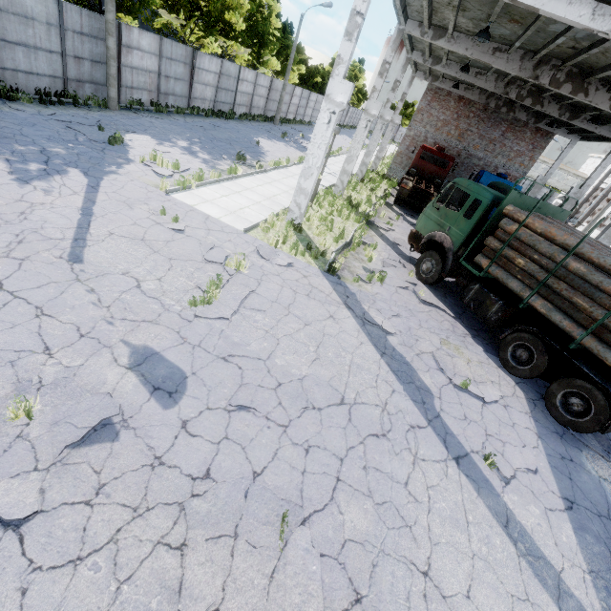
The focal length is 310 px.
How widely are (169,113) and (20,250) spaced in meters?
18.3

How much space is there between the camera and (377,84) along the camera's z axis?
1473cm

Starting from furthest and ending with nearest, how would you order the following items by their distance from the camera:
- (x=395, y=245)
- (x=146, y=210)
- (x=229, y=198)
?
(x=395, y=245)
(x=229, y=198)
(x=146, y=210)

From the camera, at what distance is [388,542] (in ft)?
13.7

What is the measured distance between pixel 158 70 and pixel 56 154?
42.1 feet

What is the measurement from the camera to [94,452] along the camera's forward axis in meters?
3.86

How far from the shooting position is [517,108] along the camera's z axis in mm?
23062

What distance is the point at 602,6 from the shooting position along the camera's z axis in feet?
23.0

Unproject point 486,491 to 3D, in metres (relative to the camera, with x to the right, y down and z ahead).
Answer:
(3.16, 3.25, 5.34)

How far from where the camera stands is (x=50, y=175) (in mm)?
8805

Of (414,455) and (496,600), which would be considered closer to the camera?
(496,600)

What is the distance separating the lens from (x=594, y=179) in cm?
1820

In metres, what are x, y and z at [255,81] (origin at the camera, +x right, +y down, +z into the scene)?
(-4.61, -20.61, 28.12)

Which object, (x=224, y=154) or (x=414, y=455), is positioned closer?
(x=414, y=455)

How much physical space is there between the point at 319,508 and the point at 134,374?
3435 millimetres

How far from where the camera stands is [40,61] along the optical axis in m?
13.3

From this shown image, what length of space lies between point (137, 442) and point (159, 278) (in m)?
3.84

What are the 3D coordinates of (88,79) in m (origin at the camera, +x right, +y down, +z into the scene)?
(-10.89, -11.32, 15.31)

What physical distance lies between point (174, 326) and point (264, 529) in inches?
148

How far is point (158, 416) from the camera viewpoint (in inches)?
176

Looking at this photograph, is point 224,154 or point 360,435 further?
point 224,154

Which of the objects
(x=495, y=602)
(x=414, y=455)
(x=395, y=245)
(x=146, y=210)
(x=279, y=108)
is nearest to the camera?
(x=495, y=602)

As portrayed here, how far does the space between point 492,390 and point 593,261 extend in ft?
12.3
